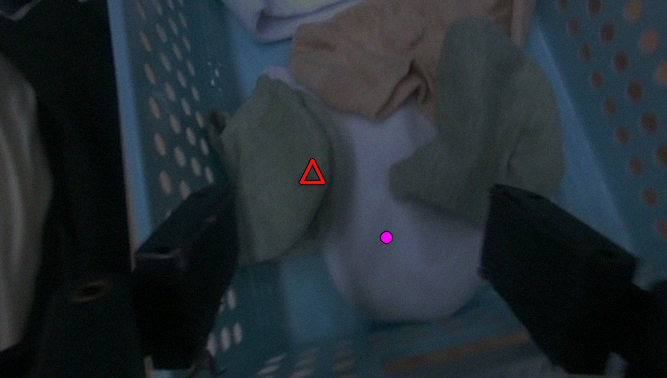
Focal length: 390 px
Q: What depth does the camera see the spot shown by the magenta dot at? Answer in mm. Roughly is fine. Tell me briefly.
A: I'd say 174 mm.
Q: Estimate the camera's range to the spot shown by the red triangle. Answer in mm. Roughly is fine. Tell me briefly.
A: I'd say 161 mm.
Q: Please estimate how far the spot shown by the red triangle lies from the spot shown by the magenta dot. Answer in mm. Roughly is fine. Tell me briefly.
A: Approximately 45 mm.
